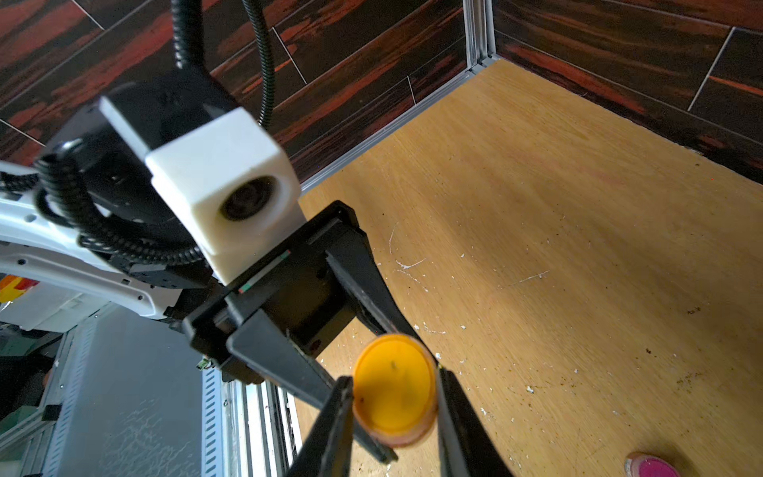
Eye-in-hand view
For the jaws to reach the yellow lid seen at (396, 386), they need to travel 0.3 cm to the right, 0.1 cm up and 0.0 cm back.
